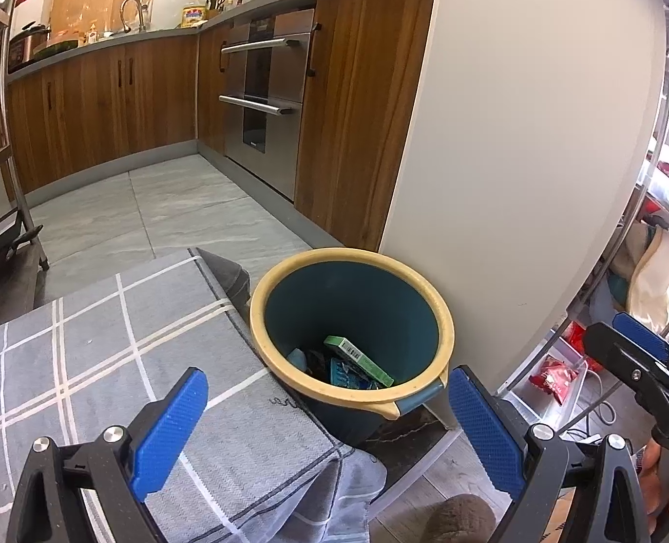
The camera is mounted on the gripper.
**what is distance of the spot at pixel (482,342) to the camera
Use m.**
Roughly 0.41 m.

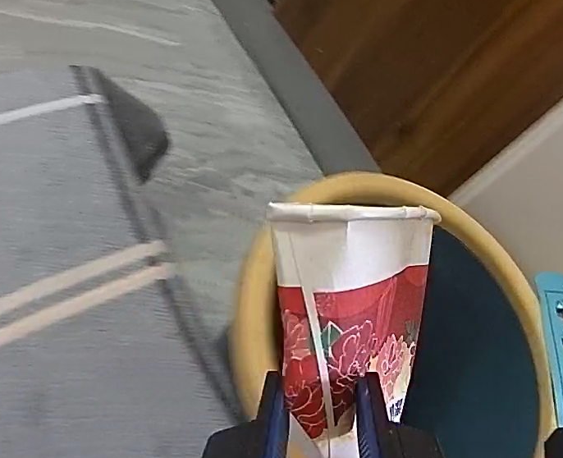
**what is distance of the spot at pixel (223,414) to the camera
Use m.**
Roughly 0.24 m.

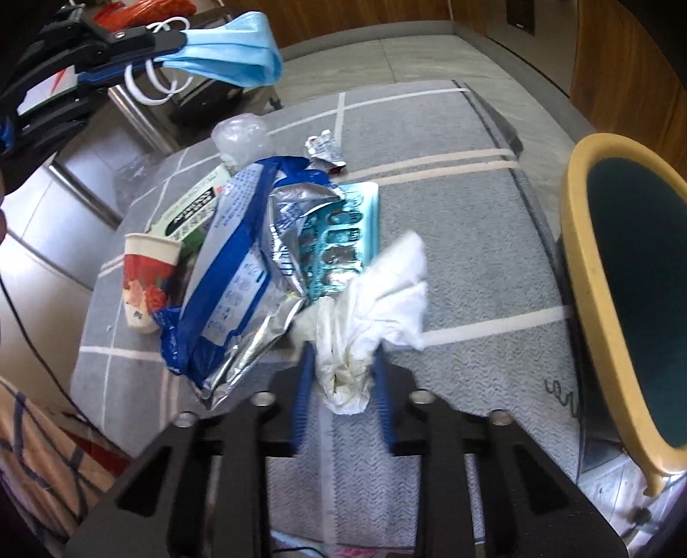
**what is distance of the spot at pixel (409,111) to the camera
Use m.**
Roughly 0.21 m.

